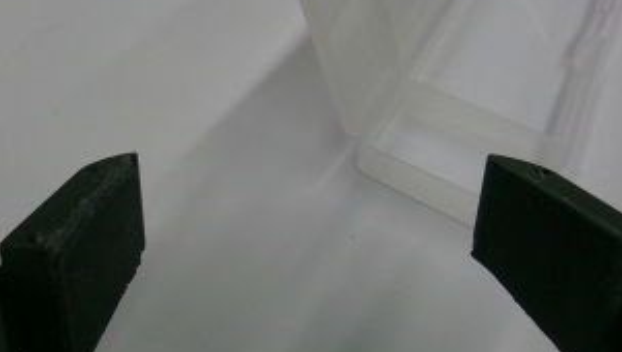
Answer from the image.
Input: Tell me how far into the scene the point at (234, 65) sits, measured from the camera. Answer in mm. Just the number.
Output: 228
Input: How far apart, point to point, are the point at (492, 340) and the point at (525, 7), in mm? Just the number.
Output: 193
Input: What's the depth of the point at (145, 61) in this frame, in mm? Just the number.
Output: 226
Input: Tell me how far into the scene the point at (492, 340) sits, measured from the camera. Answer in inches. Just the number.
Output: 6.4
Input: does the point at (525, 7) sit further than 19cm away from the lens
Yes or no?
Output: Yes.
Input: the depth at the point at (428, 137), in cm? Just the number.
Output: 20.8
